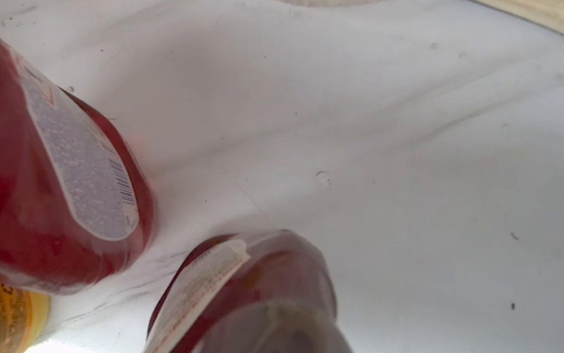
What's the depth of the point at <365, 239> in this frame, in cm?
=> 23.0 cm, roughly.
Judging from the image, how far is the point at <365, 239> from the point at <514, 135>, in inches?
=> 4.1 in or so.
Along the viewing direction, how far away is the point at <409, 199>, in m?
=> Roughly 0.238 m from the viewpoint.
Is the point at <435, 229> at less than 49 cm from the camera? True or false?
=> true
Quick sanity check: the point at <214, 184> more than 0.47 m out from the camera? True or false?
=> false
